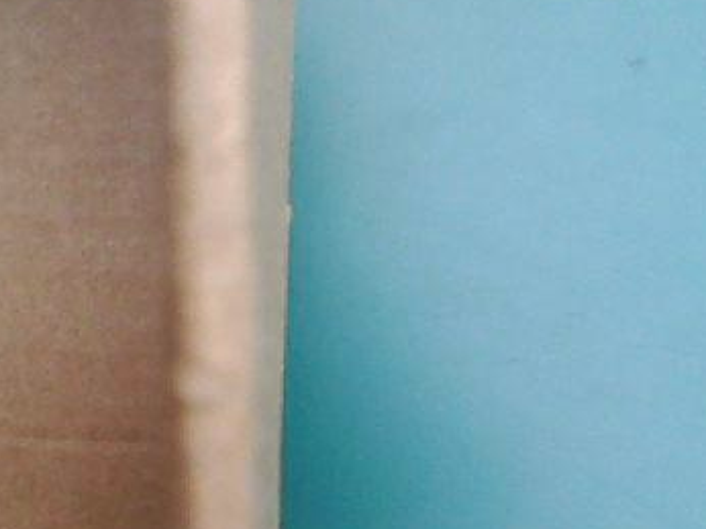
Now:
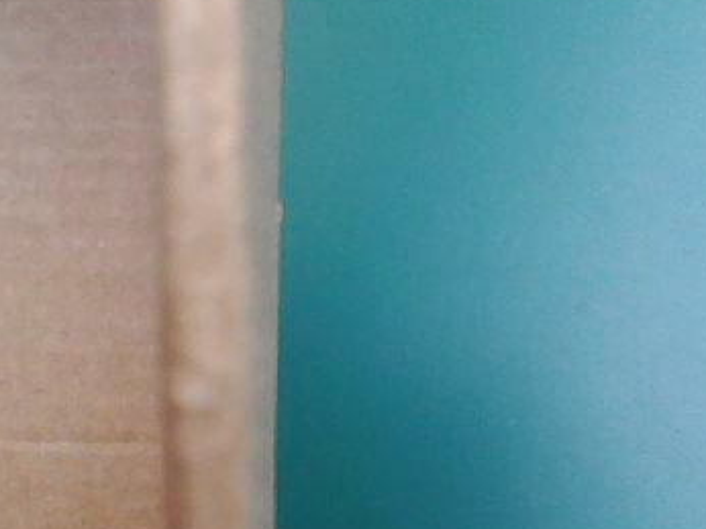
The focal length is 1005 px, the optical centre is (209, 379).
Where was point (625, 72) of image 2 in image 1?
out of view
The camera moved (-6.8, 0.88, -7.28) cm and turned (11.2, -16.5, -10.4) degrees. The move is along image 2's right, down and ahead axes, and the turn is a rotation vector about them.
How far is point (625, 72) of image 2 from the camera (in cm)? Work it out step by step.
Same point in image 1: out of view, so can't triangulate
Depth by eye ≈ 32.1 cm
